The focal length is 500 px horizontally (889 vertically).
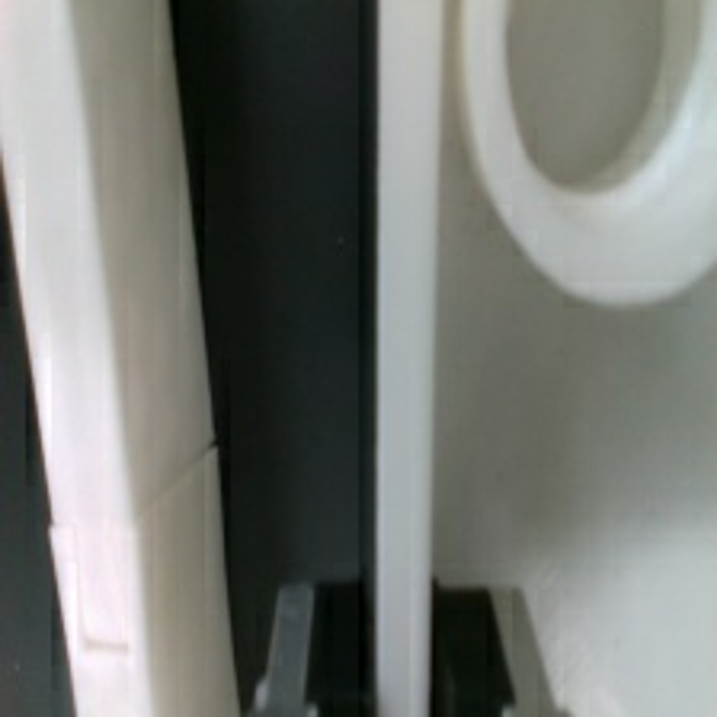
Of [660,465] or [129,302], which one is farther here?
[129,302]

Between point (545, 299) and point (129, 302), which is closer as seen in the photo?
point (545, 299)

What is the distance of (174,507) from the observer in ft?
0.37

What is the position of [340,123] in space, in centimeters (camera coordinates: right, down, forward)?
(-0.5, -2.8, 11.0)

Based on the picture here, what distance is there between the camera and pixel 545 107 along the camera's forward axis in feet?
0.25

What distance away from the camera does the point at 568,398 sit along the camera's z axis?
3.16 inches

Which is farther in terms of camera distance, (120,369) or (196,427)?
(196,427)

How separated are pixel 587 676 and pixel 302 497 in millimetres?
66

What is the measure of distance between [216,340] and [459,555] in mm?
69

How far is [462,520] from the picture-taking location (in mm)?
84

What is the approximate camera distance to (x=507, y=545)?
3.30 inches

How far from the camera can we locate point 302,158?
11.3cm

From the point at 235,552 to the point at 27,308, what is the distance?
5.6 cm

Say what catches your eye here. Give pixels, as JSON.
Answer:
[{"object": "round raised ring", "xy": [593, 161]}, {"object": "white band", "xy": [404, 360]}]

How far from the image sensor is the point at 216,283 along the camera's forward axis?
0.402ft

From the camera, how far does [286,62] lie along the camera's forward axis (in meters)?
0.11

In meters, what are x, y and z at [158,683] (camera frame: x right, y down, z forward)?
(-0.044, 0.039, 0.108)

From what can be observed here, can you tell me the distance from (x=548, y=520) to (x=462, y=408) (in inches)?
0.69
